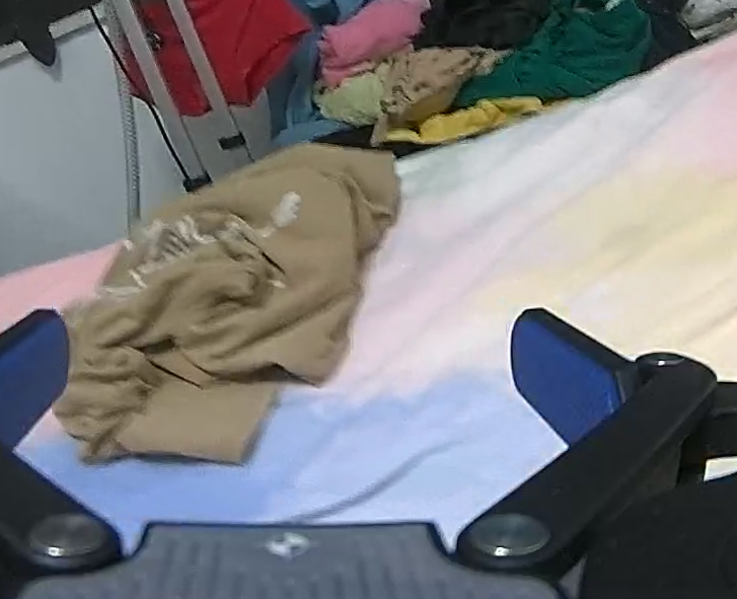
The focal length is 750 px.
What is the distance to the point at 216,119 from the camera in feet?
4.802

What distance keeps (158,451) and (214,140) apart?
3.679 feet

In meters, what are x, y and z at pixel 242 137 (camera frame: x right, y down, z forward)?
(-0.257, -0.330, 1.497)

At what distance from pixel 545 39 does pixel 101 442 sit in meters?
1.106

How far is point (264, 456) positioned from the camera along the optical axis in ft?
1.535

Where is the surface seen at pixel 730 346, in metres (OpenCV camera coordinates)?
(0.215, 0.036, 0.413)

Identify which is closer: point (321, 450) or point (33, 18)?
point (321, 450)

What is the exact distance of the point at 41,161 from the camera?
1879 mm

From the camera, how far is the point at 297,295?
55.4cm

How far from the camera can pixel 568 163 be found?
651mm

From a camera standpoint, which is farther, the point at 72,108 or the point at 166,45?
the point at 72,108

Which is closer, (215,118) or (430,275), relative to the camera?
(430,275)

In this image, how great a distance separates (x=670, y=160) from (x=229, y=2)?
3.408 feet

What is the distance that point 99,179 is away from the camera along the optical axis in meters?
1.904

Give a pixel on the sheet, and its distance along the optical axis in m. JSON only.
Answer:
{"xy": [736, 221], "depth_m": 0.504}

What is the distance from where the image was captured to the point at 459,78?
132.7cm

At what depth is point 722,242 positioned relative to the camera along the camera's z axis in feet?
1.619

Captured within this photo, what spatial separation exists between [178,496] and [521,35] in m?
1.159
